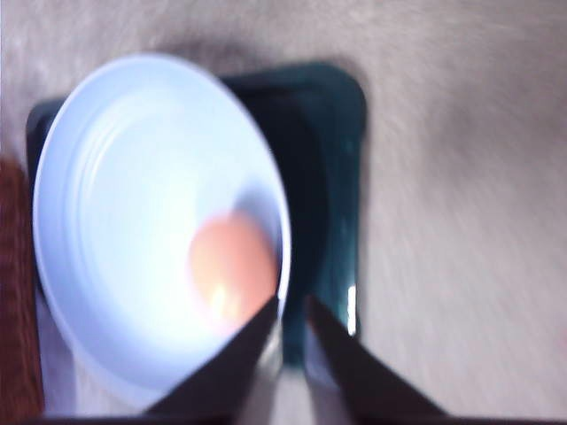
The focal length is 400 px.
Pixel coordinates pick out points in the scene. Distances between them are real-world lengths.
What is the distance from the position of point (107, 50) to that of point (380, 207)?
205mm

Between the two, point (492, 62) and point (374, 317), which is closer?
point (492, 62)

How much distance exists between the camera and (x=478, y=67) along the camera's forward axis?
16.1 cm

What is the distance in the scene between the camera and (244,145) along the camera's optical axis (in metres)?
0.20

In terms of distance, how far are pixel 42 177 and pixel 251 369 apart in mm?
247

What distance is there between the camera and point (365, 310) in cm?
19.5

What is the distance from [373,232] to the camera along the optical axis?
0.19 metres

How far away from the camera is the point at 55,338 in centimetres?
32.5

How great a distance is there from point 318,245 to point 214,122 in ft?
0.27

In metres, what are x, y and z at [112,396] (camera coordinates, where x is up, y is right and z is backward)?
(-0.136, -0.131, -0.297)

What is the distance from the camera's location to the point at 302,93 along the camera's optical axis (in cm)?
19.5

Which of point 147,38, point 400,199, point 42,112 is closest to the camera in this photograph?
point 400,199

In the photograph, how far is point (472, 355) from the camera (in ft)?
0.57

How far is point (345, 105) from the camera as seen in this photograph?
18.2 centimetres

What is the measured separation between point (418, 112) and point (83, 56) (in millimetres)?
229

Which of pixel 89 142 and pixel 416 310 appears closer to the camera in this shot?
pixel 416 310

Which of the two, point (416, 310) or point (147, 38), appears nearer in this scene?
point (416, 310)

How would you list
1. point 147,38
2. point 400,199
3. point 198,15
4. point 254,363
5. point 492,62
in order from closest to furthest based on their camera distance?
point 254,363, point 492,62, point 400,199, point 198,15, point 147,38

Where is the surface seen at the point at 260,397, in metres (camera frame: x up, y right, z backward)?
(-0.039, -0.006, -0.085)

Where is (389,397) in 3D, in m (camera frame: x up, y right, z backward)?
(-0.032, 0.017, -0.070)

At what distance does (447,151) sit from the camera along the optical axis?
0.17 meters

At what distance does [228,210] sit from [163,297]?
79 millimetres
